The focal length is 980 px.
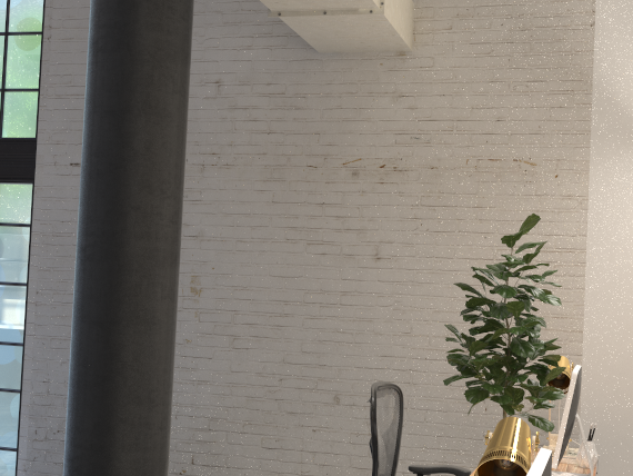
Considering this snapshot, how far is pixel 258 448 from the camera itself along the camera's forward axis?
6.11 metres

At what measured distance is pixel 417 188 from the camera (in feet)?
19.5

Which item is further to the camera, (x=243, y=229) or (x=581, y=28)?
(x=243, y=229)

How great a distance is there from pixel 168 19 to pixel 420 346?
2368 mm

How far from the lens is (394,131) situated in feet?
19.7

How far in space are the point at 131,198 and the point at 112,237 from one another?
213mm

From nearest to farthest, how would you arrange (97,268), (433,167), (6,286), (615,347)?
(97,268) < (615,347) < (433,167) < (6,286)

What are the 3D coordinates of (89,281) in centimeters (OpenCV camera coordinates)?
(-113, 22, 494)

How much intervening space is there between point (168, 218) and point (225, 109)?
59.0 inches

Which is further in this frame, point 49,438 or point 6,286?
point 6,286

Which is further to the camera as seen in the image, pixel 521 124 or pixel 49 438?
pixel 49 438

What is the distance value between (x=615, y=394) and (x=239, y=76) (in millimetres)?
3018

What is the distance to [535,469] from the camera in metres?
1.68

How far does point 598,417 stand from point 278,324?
6.55ft

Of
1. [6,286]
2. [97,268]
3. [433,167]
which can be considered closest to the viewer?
[97,268]

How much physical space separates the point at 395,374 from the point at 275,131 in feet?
5.54

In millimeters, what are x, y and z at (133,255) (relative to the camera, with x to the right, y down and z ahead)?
(-902, 86, 4913)

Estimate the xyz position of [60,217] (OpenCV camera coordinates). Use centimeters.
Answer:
(-170, -13, 662)

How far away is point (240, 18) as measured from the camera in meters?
6.35

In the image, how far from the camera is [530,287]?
3.48 meters

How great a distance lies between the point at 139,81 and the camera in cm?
496

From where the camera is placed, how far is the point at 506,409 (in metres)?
3.41

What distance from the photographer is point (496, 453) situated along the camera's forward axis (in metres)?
2.17
